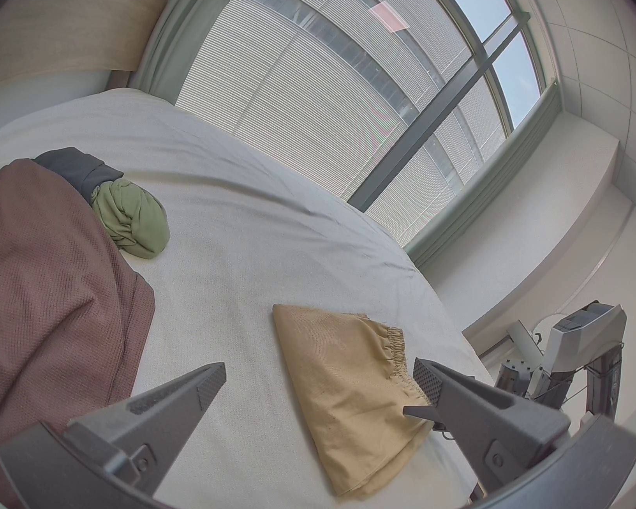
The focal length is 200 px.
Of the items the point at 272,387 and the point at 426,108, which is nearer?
the point at 272,387

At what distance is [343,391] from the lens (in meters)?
0.209

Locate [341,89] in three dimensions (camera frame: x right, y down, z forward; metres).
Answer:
(0.143, -0.985, 1.001)

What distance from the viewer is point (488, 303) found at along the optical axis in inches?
57.51

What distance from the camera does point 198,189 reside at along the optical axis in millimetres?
375

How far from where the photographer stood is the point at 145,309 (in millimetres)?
166

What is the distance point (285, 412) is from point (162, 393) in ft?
0.633

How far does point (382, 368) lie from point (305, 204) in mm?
605

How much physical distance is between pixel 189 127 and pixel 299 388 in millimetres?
894

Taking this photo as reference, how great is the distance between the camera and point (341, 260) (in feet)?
1.890

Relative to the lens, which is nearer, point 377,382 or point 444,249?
point 377,382

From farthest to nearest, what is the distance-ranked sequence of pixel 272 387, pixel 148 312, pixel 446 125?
pixel 446 125
pixel 272 387
pixel 148 312

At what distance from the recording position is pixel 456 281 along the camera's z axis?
5.684 feet

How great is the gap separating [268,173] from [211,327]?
68.7cm

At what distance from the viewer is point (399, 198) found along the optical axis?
1.550 m

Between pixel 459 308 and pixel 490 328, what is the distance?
0.669 meters

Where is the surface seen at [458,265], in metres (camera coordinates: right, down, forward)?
(1.391, 0.099, 1.757)

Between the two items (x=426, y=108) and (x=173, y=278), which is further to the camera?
(x=426, y=108)

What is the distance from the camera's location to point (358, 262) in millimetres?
648

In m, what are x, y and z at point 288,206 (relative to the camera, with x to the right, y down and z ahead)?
(-0.091, -0.149, 0.611)

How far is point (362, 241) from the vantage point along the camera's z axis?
0.876 m

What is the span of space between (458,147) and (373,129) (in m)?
0.783

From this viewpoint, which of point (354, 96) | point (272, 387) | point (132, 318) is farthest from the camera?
point (354, 96)
